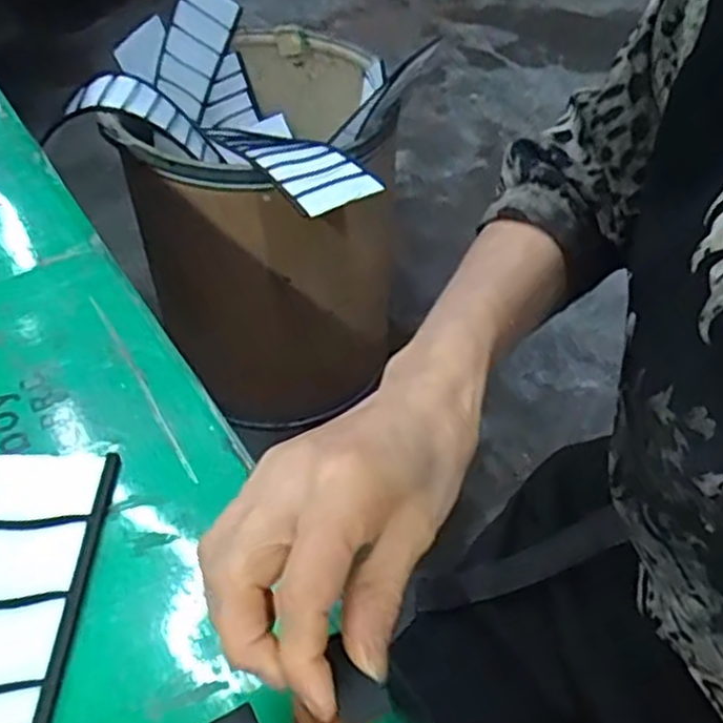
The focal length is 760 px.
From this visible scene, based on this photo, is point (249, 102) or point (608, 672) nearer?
point (608, 672)

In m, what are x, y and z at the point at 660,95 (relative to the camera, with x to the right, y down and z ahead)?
(0.120, -0.107, 0.302)

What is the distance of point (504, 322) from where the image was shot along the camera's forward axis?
1.030 ft

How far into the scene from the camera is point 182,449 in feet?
1.265

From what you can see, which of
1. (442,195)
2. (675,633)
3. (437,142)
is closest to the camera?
(675,633)

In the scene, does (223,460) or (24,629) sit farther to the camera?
(223,460)

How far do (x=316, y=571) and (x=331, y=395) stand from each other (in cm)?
100.4

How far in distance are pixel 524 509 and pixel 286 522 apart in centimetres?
27.5

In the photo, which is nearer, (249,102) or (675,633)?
(675,633)

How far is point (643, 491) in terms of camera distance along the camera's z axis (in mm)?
265

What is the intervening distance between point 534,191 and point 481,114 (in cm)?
176.6

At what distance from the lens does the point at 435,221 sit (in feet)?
5.537

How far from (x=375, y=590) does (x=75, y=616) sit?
0.147 meters

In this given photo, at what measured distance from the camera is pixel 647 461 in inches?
9.99

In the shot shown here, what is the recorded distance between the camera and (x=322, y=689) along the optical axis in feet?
0.752

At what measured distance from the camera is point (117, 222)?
1.592m

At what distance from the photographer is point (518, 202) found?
0.360 metres

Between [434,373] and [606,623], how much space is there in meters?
0.215

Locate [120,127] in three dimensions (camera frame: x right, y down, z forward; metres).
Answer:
(-0.293, -0.284, 0.929)

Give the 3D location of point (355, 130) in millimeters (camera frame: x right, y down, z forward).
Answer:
(-7, -283, 934)

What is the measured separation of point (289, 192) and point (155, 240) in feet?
0.799

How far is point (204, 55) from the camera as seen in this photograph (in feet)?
3.625

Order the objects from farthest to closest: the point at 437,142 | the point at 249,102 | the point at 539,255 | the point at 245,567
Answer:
1. the point at 437,142
2. the point at 249,102
3. the point at 539,255
4. the point at 245,567
